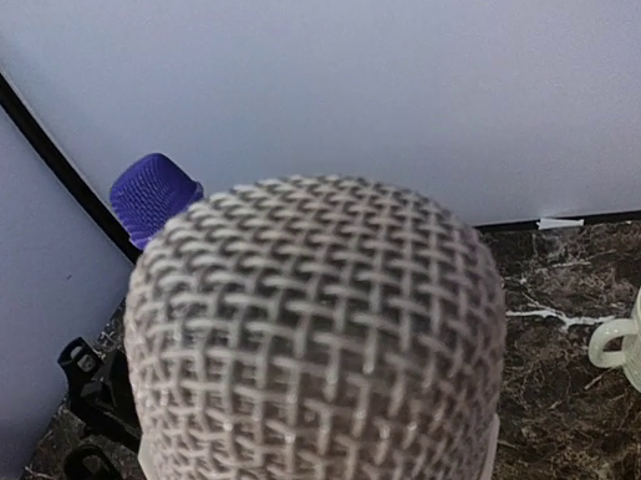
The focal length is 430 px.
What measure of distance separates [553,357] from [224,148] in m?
0.524

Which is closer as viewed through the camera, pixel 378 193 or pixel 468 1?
pixel 378 193

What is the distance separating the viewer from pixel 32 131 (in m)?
0.713

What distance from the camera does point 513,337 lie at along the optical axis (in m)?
0.413

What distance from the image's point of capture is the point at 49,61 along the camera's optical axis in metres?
0.593

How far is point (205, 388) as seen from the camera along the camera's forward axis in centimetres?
4.8

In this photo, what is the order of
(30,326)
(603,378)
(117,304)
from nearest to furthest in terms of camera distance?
(603,378), (30,326), (117,304)

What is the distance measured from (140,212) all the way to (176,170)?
0.029 meters

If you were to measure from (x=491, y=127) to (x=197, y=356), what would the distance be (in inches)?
19.44

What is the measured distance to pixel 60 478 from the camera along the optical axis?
52.8 centimetres

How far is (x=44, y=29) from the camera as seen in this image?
0.544m

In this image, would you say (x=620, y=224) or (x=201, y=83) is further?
(x=201, y=83)

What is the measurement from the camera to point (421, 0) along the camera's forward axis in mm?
389

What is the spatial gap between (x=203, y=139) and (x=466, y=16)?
16.45 inches

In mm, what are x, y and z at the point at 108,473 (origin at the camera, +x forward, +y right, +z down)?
(269, -165, 180)

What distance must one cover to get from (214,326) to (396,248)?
26mm

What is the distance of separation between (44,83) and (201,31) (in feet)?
1.254

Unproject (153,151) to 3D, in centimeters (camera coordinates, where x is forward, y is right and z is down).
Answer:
(68.1, -28.4, -15.3)

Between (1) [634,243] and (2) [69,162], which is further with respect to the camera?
(2) [69,162]

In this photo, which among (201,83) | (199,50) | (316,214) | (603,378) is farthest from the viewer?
(201,83)

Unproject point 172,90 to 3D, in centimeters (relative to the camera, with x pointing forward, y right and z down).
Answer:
(57.4, -21.6, -22.0)

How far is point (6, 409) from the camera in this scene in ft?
2.019

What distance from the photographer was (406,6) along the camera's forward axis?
399 millimetres
